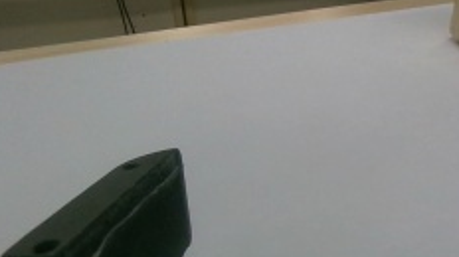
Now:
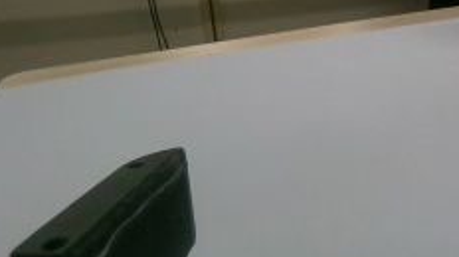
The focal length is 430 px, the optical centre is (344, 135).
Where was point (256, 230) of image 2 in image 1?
[202, 232]
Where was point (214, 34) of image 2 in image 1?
[184, 19]
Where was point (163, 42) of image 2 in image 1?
[129, 27]
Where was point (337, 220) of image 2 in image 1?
[291, 220]
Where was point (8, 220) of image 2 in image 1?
out of view
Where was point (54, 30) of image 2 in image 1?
[11, 14]
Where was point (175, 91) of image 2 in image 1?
[125, 80]
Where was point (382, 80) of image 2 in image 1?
[349, 69]
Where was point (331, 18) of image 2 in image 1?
[306, 5]
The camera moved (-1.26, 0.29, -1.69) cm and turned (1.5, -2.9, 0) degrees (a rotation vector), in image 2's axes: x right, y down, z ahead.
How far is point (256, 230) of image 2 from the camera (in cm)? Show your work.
Match in image 1: (202, 232)
Lens distortion: small
Without the rotation = (202, 232) rotated by (-1.5, 2.9, 0) degrees = (225, 242)
Disparity in x = 225 − 256 = -31 px
Pixels from centre = 225 − 344 = -119 px
Depth = (focal length × move right − pixels from centre × move ahead) ÷ disparity = (430 × (-1.26) − (-119) × (-1.69)) ÷ (-31) = (-541.8 − 201.11) ÷ (-31) = -742.91 ÷ (-31) = 24.0 cm
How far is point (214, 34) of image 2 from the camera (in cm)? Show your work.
Match in image 1: (184, 19)
Lens distortion: small
Without the rotation = (184, 19) rotated by (-1.5, 2.9, 0) degrees = (209, 33)
Disparity in x = 209 − 214 = -5 px, too small to triangulate
Depth by eye ≈ 154.9 cm
